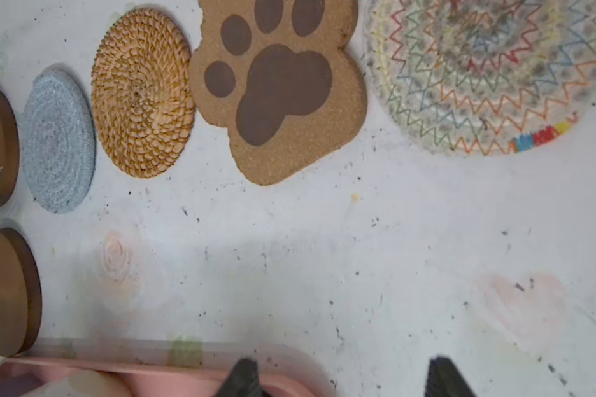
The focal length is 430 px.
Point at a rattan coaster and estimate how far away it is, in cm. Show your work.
Pixel: (139, 76)
Edge pixels: (135, 9), (149, 176)
Apparent span = √((149 - 135)² + (176 - 9)²) = 168 px
Real span ≈ 10.7 cm
Depth = focal length × real span / apparent span = 430 × 10.7 / 168 = 27.4 cm
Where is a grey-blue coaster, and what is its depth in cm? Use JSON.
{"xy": [58, 124], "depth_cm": 34.0}
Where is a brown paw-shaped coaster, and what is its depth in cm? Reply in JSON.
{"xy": [274, 76], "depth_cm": 23.0}
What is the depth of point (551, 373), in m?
0.173
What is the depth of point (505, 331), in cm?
18.1
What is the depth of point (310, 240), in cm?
23.0
